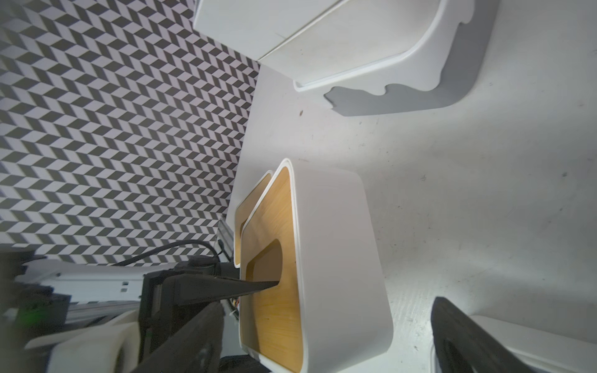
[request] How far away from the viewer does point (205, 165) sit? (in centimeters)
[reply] 65.3 centimeters.
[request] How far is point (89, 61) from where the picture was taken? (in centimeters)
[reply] Depth: 47.5 centimeters.
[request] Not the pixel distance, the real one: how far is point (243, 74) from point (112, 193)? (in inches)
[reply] 19.0 inches
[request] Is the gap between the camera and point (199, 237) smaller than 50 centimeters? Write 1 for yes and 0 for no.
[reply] 0
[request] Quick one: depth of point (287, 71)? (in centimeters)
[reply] Looks like 21.5 centimeters.
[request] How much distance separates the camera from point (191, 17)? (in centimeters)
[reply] Looks like 56.0 centimeters.
